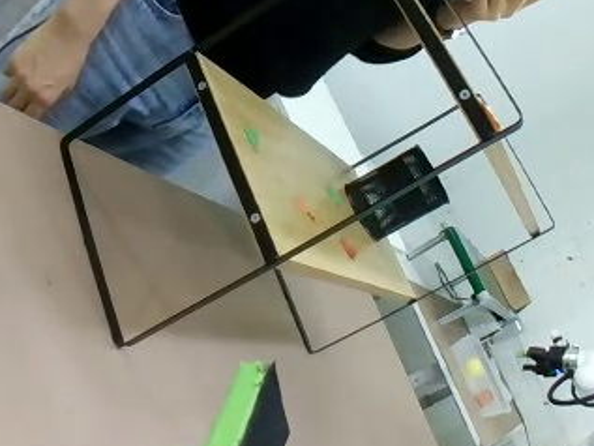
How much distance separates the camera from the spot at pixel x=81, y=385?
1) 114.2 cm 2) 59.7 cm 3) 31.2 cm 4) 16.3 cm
2

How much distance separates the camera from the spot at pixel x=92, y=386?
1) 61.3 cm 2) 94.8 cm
1

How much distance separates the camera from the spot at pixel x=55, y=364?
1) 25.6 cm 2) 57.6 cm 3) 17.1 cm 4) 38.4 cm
2

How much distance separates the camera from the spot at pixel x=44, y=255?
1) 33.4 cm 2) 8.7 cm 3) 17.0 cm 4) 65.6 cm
4

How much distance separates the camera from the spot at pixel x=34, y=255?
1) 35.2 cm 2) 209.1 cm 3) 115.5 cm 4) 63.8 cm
4

